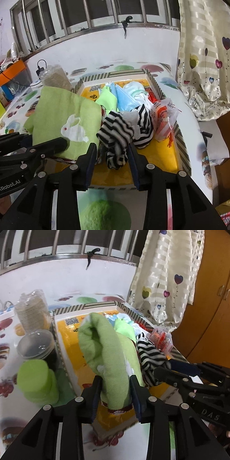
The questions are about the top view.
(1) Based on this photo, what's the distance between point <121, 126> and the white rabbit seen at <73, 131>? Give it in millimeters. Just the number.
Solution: 63
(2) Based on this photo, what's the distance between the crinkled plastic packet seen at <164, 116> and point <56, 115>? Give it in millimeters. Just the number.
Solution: 150
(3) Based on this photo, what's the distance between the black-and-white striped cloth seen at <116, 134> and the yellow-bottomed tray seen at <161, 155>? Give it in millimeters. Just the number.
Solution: 82
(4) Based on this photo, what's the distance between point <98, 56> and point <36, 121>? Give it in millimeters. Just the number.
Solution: 524
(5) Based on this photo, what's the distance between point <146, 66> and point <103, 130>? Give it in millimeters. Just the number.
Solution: 404
